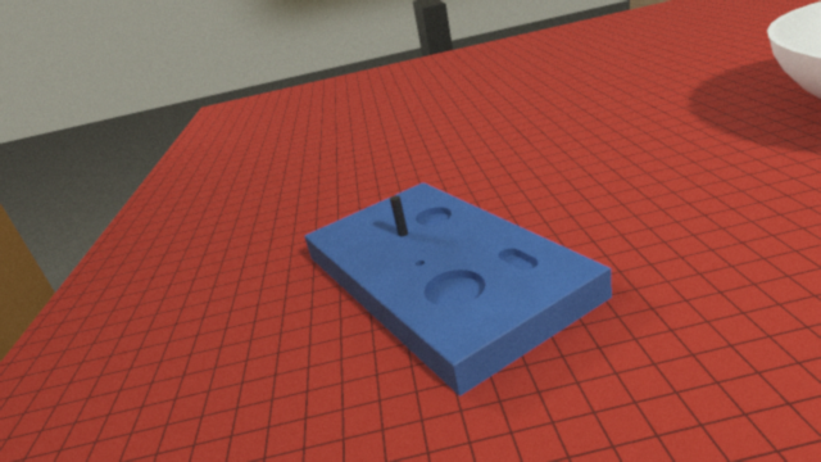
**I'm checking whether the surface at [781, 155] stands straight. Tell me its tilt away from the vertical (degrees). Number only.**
90

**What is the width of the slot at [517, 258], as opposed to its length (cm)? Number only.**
1

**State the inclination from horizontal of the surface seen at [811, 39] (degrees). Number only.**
55

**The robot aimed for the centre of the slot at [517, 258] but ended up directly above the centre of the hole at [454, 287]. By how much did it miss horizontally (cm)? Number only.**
3

